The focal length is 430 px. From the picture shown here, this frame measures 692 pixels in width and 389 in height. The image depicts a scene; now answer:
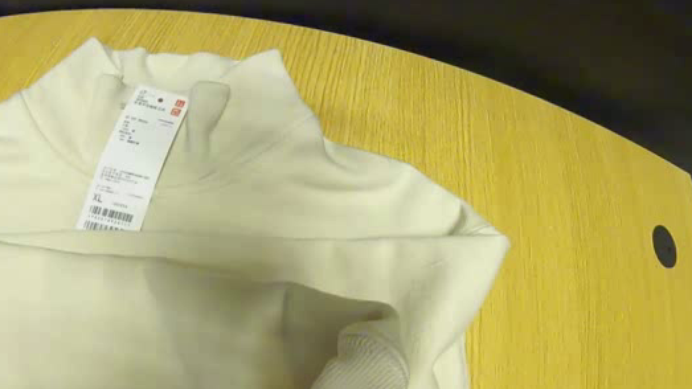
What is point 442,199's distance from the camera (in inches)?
10.60

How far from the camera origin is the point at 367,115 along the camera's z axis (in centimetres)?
29.6

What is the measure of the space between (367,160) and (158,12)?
0.713 ft

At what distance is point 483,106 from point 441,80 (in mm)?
44

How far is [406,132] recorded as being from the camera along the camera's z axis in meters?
0.302

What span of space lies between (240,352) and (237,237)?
0.232 ft

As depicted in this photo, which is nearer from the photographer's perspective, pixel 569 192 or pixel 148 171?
pixel 148 171

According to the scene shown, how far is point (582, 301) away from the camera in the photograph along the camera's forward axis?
0.999ft

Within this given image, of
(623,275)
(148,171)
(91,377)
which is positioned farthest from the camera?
(623,275)

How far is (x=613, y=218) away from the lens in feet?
1.159

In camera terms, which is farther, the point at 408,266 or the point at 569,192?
the point at 569,192

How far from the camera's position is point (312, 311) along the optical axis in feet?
0.660

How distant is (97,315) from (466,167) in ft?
0.881

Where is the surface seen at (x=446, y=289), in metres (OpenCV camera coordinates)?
(0.058, 0.061, 0.234)

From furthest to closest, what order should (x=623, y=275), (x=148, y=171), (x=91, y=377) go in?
(x=623, y=275) → (x=148, y=171) → (x=91, y=377)

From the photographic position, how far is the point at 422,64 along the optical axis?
0.333 m

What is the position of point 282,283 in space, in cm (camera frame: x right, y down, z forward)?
(-3.4, 5.2, 21.8)

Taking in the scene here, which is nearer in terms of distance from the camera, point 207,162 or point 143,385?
point 143,385

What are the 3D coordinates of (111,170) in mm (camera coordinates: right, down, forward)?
(-139, -24, 226)

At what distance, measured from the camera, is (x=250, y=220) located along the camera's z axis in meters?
0.238

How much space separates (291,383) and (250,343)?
1.23 inches

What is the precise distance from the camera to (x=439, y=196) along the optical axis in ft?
0.884

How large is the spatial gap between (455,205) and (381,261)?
6.8 cm
